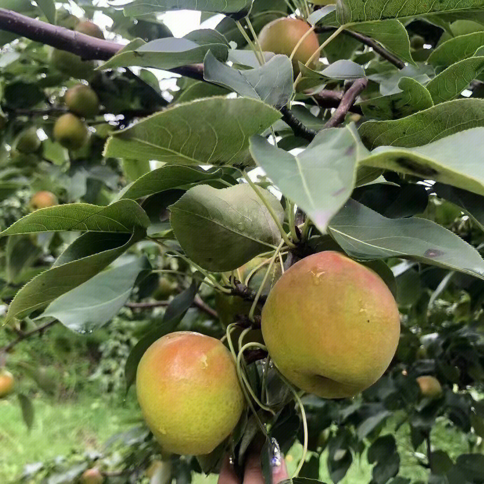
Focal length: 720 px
Estimate the yellow-green pear located at [331, 325]'s real width, not how big it looks in the image. Answer in centimeters.
6.5 cm.
Please, the length of the green leaf located at [196, 133]? Answer in centimeters.
7.6 cm.
Work out how far the green leaf located at [196, 133] is from the yellow-green pear located at [331, 325]. Answer in centimeters.
11.0 cm.
For this image, determine the depth of the yellow-green pear located at [331, 325]. Answer in centimeters.
33.9 cm.
